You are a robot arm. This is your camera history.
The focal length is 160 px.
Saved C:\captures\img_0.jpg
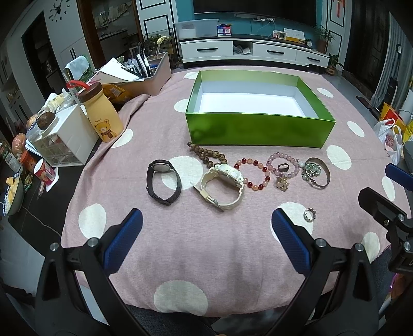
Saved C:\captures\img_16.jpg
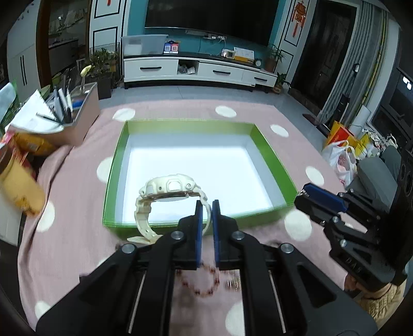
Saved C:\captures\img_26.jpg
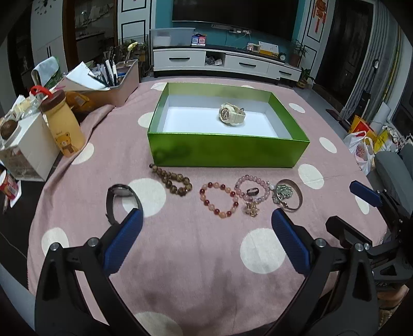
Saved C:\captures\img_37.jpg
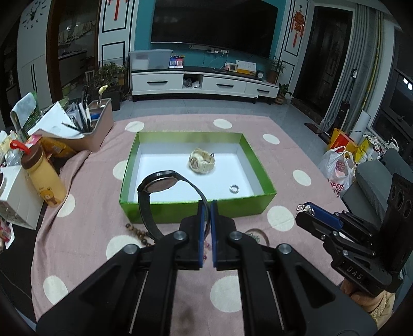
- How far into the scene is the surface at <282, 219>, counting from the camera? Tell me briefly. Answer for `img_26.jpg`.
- The surface at <282, 219> sits about 0.093 meters away.
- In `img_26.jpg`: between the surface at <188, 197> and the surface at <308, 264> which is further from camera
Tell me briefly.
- The surface at <188, 197> is the more distant one.
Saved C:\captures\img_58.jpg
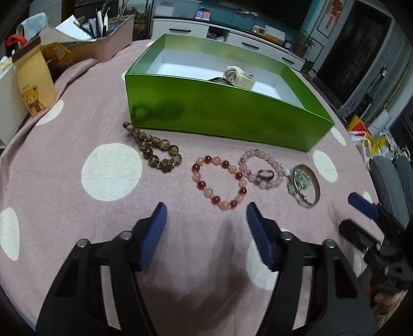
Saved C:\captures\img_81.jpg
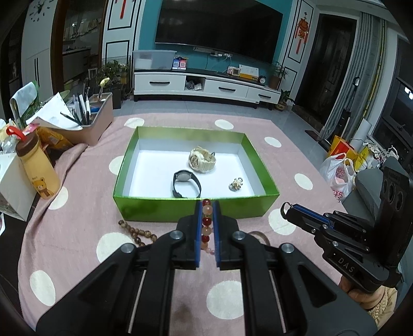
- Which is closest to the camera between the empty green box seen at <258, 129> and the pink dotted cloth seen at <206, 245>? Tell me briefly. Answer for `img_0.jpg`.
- The pink dotted cloth is the nearer one.
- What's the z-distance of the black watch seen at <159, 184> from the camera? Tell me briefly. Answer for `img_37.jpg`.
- 0.130 meters from the camera.
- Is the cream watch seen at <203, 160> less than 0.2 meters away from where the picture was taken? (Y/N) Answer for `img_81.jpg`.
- N
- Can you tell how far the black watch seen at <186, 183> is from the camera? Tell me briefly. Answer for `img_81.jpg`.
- It's about 0.336 meters away.
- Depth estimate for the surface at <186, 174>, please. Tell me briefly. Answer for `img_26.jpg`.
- I'd estimate 0.263 meters.
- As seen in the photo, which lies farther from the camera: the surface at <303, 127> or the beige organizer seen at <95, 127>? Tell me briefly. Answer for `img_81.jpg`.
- The surface at <303, 127>.
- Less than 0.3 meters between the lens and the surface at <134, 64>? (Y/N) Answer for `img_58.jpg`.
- Y
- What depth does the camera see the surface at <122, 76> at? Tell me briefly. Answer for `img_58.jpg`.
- It's 0.235 meters away.
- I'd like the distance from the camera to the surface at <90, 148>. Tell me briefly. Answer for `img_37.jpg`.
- About 0.372 meters.
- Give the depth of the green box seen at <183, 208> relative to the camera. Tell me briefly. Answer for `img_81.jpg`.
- Maybe 0.234 meters.
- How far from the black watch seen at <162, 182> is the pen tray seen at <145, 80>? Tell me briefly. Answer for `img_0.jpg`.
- I get 0.325 meters.
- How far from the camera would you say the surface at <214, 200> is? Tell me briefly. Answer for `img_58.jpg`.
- Its depth is about 0.149 meters.
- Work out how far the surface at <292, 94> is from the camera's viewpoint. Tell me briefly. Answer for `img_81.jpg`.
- I'd say 2.403 meters.
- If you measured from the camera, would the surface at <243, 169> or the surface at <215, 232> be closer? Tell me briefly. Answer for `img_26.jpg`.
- It looks like the surface at <215, 232> is nearer.
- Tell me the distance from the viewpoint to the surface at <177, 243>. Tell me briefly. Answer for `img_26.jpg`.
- 0.188 meters.
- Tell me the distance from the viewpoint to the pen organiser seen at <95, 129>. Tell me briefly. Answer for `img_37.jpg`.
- 0.361 meters.
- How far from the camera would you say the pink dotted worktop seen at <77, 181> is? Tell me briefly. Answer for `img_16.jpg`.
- I'd estimate 0.236 meters.
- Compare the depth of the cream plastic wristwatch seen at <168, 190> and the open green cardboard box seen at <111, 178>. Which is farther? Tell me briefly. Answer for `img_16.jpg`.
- The more distant is the open green cardboard box.
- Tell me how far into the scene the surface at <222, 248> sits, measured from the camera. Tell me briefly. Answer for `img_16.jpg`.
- It's roughly 0.073 meters from the lens.
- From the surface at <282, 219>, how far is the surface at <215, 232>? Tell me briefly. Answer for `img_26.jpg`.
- It comes to 0.130 meters.
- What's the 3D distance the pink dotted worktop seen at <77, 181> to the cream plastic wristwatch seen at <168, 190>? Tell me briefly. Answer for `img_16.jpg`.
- Close to 0.260 meters.
